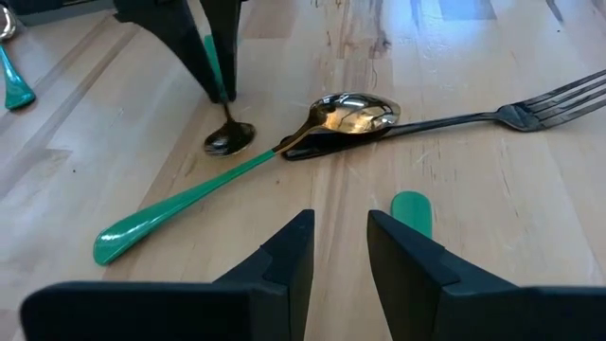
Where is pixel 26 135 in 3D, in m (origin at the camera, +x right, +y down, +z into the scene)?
(-0.210, -0.028, 0.229)

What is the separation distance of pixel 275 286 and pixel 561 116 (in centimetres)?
21.4

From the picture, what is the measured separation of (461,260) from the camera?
6.7 centimetres

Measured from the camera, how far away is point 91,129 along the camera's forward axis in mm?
226

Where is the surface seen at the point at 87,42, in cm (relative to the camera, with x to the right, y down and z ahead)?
(-22.0, -13.2, 30.5)

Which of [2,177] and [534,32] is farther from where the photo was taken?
[534,32]

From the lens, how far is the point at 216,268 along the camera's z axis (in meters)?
0.15

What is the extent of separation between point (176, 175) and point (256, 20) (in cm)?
18.6

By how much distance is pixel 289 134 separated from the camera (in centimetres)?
20.2

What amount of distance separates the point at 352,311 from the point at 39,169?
22.4cm

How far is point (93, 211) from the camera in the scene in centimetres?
18.1

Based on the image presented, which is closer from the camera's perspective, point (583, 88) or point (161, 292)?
point (161, 292)

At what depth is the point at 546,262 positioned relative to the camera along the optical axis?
13.9 cm

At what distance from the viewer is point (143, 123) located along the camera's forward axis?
223mm

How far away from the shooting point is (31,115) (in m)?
0.24

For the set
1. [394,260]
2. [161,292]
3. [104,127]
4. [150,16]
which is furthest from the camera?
[104,127]

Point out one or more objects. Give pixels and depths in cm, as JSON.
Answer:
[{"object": "dark fork", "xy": [530, 102], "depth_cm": 19.4}]

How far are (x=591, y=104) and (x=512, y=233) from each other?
0.377ft
